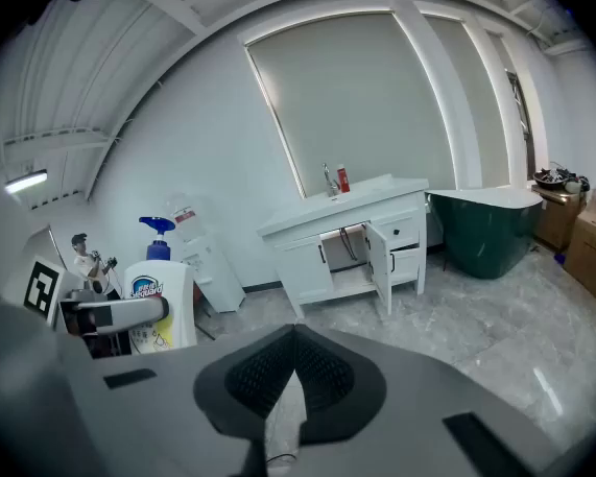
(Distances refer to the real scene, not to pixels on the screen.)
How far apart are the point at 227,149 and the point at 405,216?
1.560 m

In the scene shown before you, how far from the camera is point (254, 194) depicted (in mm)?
1425

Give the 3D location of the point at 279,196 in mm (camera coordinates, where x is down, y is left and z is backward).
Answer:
(-380, 171, -1408)

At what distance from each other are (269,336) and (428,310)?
4.167 ft

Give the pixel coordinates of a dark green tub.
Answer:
(489, 234)

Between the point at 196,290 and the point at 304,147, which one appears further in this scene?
the point at 196,290

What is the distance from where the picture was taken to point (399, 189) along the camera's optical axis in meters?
0.774

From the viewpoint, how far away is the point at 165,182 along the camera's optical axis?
4.810ft

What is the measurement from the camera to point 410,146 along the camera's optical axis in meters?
1.225

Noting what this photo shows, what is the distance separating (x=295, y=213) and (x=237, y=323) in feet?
4.038

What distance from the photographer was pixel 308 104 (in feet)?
4.012

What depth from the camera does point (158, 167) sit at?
1.418 metres

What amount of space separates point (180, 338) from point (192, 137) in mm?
1900

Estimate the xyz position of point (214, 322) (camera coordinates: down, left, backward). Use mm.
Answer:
(912, 917, -1493)

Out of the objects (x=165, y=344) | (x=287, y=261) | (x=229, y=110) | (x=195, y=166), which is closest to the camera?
(x=165, y=344)

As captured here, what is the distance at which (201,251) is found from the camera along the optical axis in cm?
138.2

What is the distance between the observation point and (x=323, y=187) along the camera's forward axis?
145.6 cm

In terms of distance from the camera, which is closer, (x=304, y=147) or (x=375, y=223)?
(x=375, y=223)
